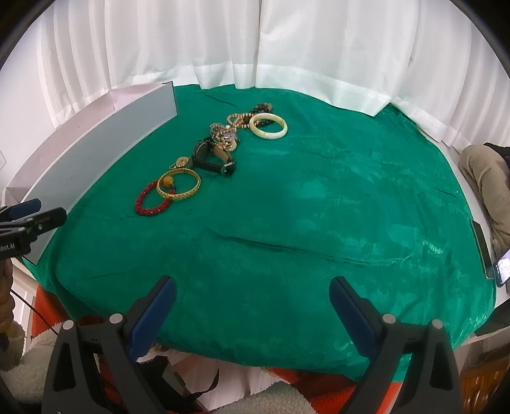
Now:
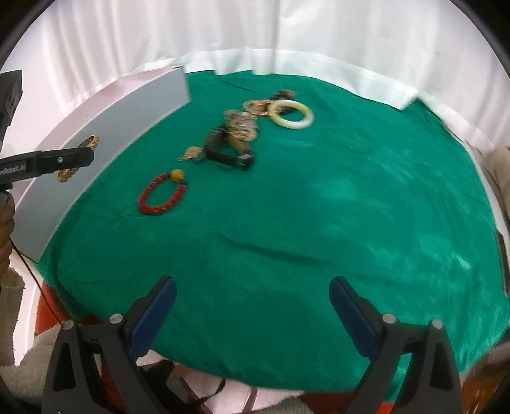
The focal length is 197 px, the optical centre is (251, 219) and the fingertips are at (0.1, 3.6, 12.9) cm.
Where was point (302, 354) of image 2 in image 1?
[285, 330]
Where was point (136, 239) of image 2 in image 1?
[134, 237]
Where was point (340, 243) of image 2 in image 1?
[312, 234]
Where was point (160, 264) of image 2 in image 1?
[157, 257]
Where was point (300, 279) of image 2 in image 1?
[278, 264]
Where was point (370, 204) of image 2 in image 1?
[339, 202]
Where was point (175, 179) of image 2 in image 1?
[167, 184]
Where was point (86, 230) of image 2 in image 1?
[86, 232]
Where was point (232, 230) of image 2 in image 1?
[219, 226]
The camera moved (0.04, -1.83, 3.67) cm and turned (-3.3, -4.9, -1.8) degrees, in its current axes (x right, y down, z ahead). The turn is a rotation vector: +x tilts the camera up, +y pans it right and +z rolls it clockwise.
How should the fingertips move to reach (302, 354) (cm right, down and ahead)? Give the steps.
In image 1: (285, 330)
Lens distortion: too large to triangulate
Depth: about 13.9 cm
Right of the camera: about 4.4 cm
Down from the camera: about 11.9 cm
Offset = (right, down, depth) - fingertips = (4.4, 11.9, 13.9) - (0.1, 3.6, 12.9) = (4.3, 8.3, 1.0) cm
Would the fingertips close on that exact spot? no
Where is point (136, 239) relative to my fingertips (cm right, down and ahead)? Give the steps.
In image 1: (134, 237)
Lens distortion: too large to triangulate
Depth: about 20.4 cm
Right of the camera: about -13.8 cm
Down from the camera: about 2.4 cm
Offset = (right, down, depth) - fingertips = (-13.8, 2.4, 20.4) - (0.1, 3.6, 12.9) = (-13.9, -1.2, 7.5) cm
Would the fingertips close on that exact spot? no
